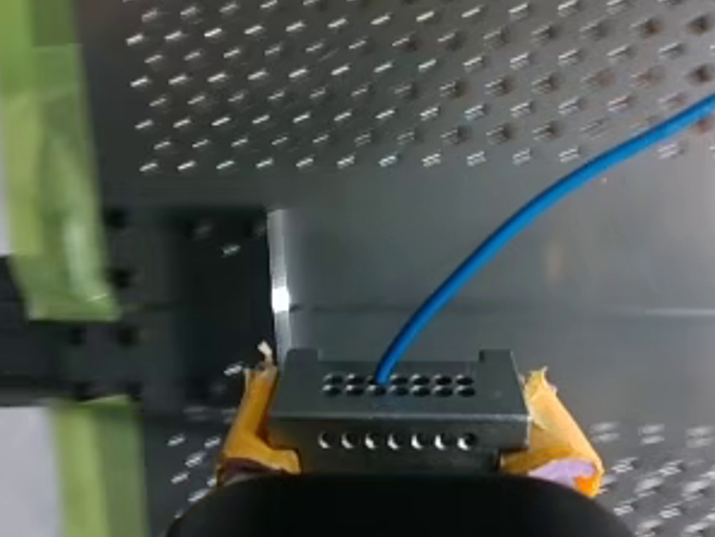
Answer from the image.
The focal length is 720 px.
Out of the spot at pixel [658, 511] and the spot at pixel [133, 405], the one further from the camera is the spot at pixel [133, 405].
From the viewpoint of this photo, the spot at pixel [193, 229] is 35.5 cm away.
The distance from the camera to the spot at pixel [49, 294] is 38.0 cm.
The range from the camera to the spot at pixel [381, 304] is 33.9 cm.
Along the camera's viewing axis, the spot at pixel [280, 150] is 34.2 cm out.
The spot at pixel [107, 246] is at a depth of 36.9 cm.
